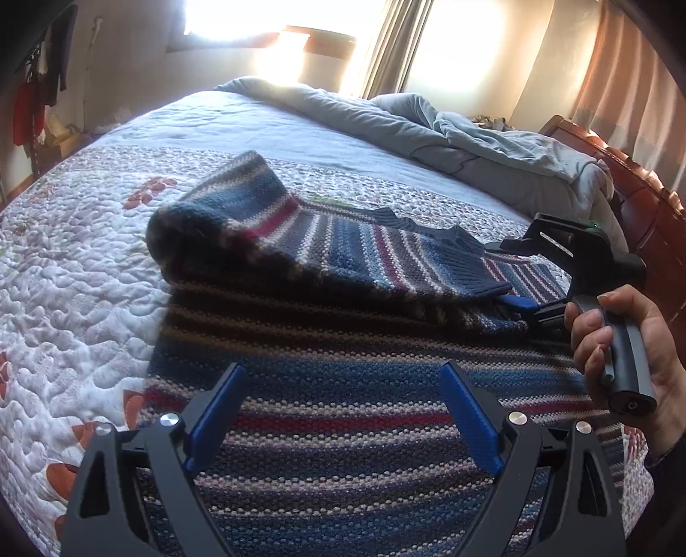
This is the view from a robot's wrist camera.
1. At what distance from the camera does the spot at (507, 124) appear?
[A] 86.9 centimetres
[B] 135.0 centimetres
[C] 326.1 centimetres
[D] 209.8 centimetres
[B] 135.0 centimetres
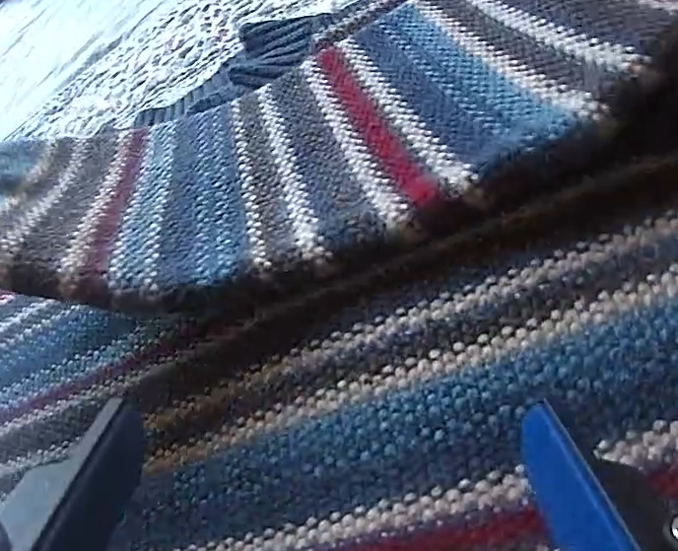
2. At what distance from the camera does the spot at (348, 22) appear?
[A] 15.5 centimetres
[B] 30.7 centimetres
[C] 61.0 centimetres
[B] 30.7 centimetres
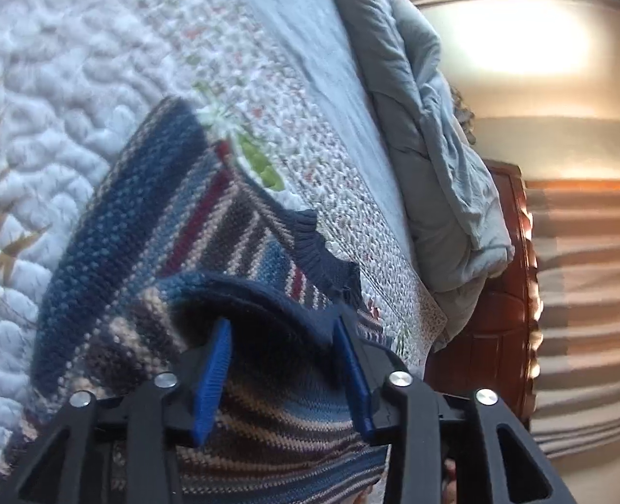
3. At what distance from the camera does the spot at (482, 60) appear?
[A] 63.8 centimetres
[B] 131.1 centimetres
[B] 131.1 centimetres
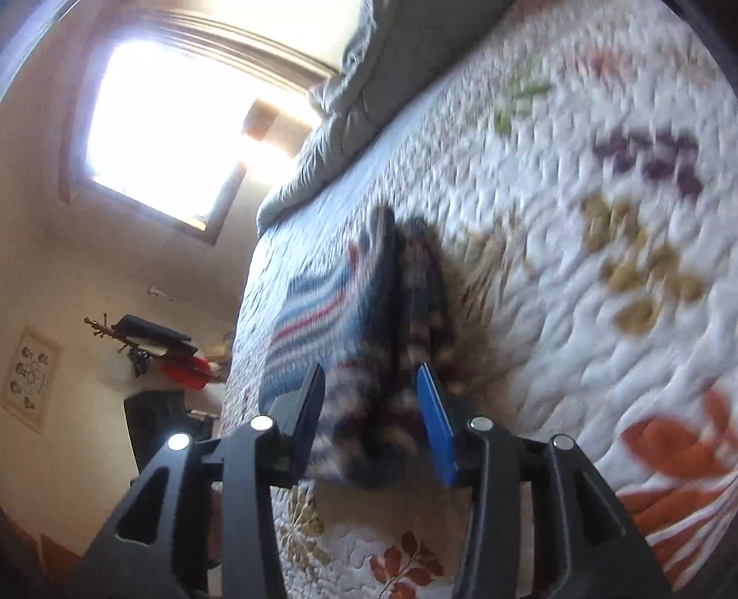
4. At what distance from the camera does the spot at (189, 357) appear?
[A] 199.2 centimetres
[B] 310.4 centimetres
[A] 199.2 centimetres
